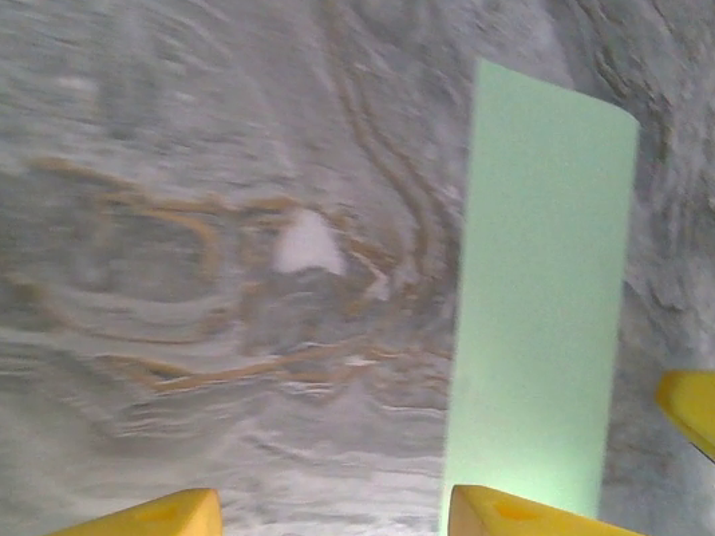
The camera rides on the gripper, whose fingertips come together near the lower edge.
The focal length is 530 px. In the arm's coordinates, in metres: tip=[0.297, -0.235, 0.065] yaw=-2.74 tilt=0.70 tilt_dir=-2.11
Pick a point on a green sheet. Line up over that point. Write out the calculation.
Green sheet: at (552, 153)
Where the gripper would land: (221, 445)
Error right in the picture ~ 0.133 m
Error up in the picture ~ 0.092 m
Picture right, in the arm's axes = (cos(yaw), sin(yaw)) = (cos(-2.74), sin(-2.74)) = (-0.920, -0.391)
Picture up, in the arm's axes = (-sin(yaw), cos(yaw)) = (0.391, -0.920)
Move = error right * picture right + error up * picture up = 0.133 * (-0.920, -0.391) + 0.092 * (0.391, -0.920) = (-0.086, -0.137) m
Target = tip + move = (0.297, -0.235) + (-0.086, -0.137) = (0.211, -0.372) m
Length of the move = sqrt((-0.086)**2 + (-0.137)**2) = 0.162 m
Already lined up (within 0.02 m)? 0.162 >= 0.02, so no
